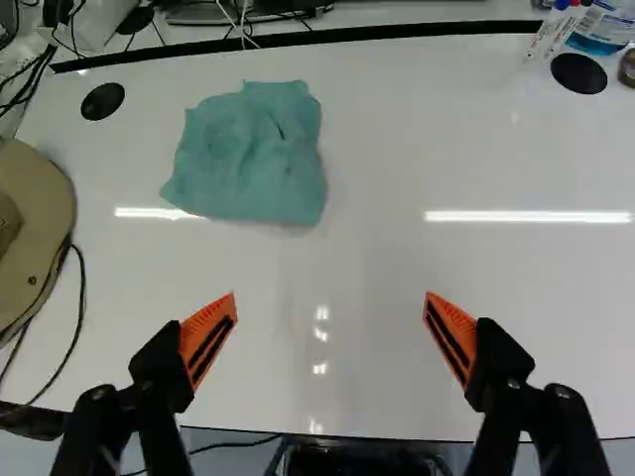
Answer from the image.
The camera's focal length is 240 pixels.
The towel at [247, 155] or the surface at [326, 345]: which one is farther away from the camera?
the towel at [247, 155]
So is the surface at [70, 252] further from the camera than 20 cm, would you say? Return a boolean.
true
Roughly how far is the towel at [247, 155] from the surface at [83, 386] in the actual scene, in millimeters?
365 mm
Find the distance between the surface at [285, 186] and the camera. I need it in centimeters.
31.3 cm
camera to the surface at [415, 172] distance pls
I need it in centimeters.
33.5 cm
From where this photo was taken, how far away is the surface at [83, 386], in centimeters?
29.1 cm
